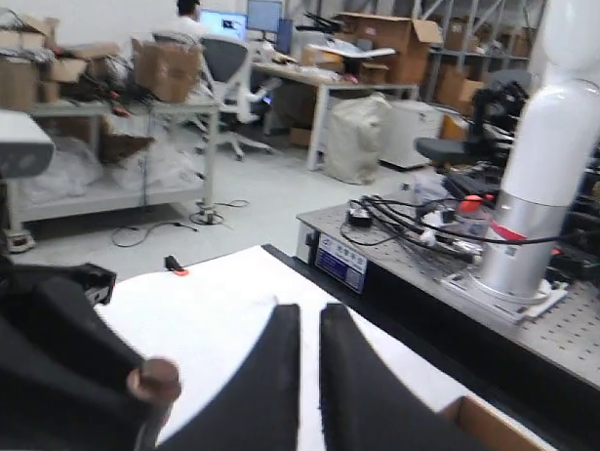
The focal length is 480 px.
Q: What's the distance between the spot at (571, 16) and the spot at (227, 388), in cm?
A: Approximately 62.0 cm.
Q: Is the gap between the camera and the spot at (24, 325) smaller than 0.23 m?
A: Yes.
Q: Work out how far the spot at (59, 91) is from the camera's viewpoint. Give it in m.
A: Approximately 2.083 m.
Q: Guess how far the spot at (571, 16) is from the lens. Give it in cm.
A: Approximately 53.6 cm.
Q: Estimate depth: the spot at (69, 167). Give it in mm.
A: Approximately 2336 mm.
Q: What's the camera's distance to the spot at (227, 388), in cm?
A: Approximately 8.2 cm.
